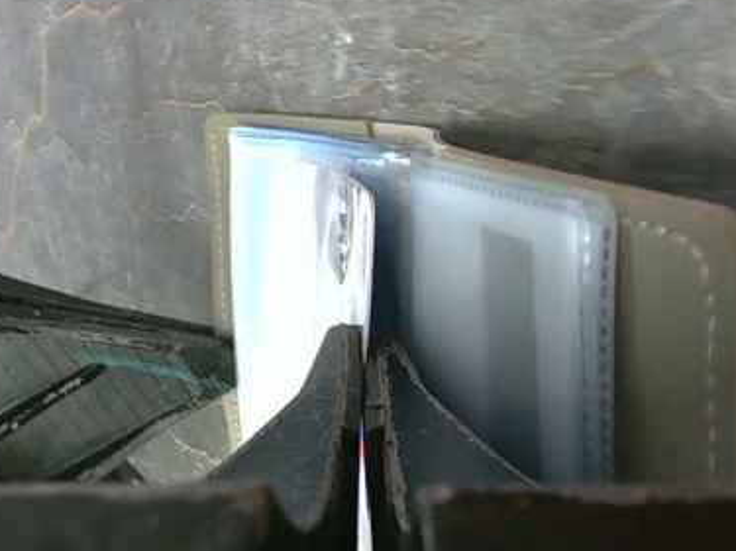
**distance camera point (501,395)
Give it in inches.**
approx. 5.1 inches

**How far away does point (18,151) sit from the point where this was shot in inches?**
approx. 13.9 inches

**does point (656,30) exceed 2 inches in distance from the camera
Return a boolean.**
true

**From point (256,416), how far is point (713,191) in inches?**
approx. 5.0 inches

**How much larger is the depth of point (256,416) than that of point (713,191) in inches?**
approx. 3.5 inches

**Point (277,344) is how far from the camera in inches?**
approx. 7.3 inches

